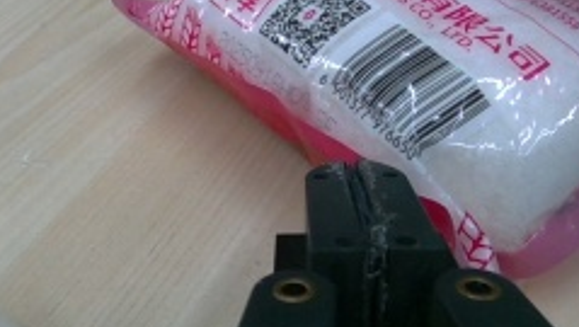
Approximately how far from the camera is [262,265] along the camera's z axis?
13.1 cm

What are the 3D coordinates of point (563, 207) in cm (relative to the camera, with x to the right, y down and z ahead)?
(5.7, 0.9, 10.6)

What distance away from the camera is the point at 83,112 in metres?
0.171

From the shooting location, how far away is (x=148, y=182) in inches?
5.93

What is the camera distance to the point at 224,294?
0.127 metres

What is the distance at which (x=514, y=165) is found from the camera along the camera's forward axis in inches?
3.92

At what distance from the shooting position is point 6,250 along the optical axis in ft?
0.459

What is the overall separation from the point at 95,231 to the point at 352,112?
7.8 cm

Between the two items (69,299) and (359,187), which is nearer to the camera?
(359,187)

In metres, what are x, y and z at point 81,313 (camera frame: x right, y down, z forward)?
(-0.050, 0.036, 0.127)

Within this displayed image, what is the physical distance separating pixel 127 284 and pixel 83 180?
0.128 feet

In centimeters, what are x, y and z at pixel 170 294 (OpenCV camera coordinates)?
(-2.9, 3.2, 12.8)

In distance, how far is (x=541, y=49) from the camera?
10.8 centimetres

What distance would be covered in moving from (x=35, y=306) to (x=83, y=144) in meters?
0.053

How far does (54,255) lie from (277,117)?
69mm

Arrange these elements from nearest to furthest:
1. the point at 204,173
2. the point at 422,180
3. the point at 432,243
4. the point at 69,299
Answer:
the point at 432,243 < the point at 422,180 < the point at 69,299 < the point at 204,173

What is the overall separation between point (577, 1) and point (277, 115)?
7.5 cm

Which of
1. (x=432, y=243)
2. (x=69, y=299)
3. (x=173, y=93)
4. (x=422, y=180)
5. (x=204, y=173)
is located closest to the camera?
(x=432, y=243)

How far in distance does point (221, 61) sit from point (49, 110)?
0.229ft

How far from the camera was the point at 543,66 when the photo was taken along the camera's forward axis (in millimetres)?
105

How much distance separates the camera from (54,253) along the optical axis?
0.138 metres

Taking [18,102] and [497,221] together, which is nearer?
[497,221]

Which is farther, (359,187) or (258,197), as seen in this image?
(258,197)
